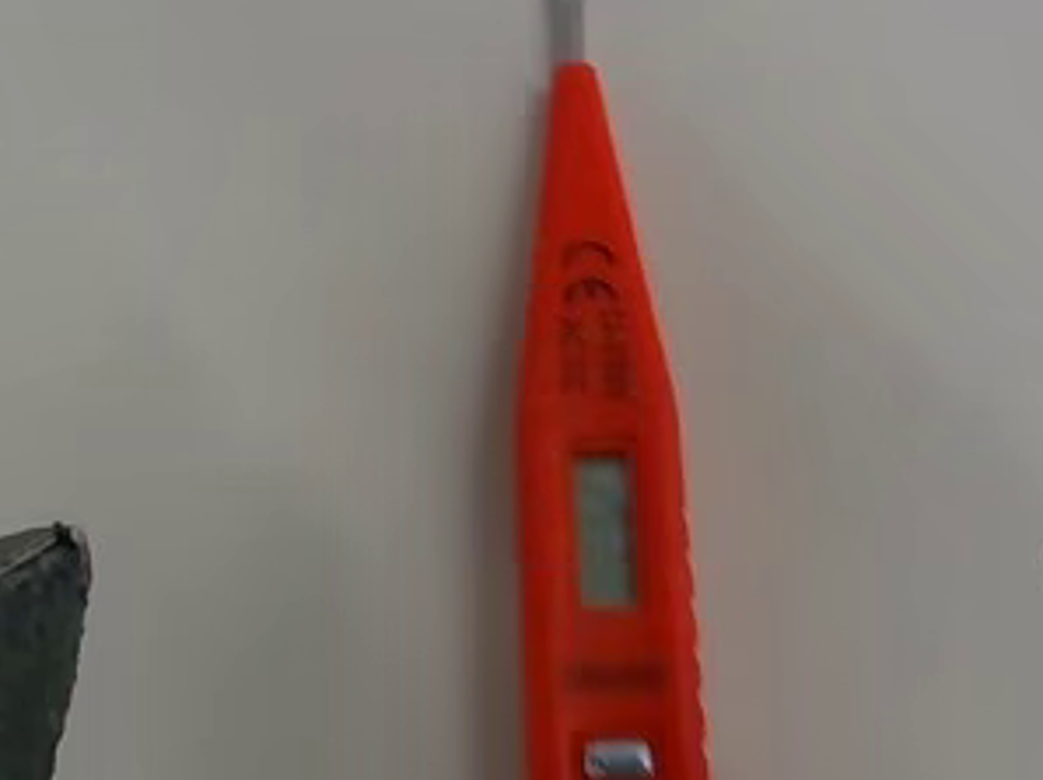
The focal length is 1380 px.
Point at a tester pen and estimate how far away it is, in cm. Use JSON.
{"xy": [603, 578], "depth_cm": 13.5}
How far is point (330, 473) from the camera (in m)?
0.144
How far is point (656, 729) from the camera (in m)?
0.130
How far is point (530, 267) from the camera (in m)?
0.153
